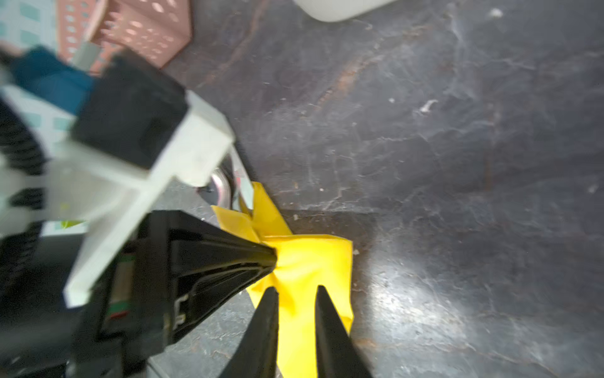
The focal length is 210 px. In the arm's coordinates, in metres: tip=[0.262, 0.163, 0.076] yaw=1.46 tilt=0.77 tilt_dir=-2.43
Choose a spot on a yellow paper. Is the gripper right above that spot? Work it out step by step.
Yellow paper: at (314, 261)
Going straight down, the gripper lands at: (339, 267)
Offset right in the picture ~ -0.019 m
Offset up in the picture ~ -0.001 m
Picture right, in the arm's axes = (cos(yaw), sin(yaw)) = (cos(1.46), sin(1.46)) = (0.111, 0.994)
Picture up, in the arm's axes = (-sin(yaw), cos(yaw)) = (-0.994, 0.111)
Move = offset right * picture right + offset up * picture up = -0.019 * (0.111, 0.994) + (-0.001) * (-0.994, 0.111) = (-0.001, -0.019) m
Goal = tip + move = (0.262, 0.163) + (-0.001, -0.019) = (0.261, 0.144) m
Distance to move = sqrt((-0.001)**2 + (-0.019)**2) = 0.019 m
Lined up (within 0.02 m)? 0.019 < 0.02, so yes
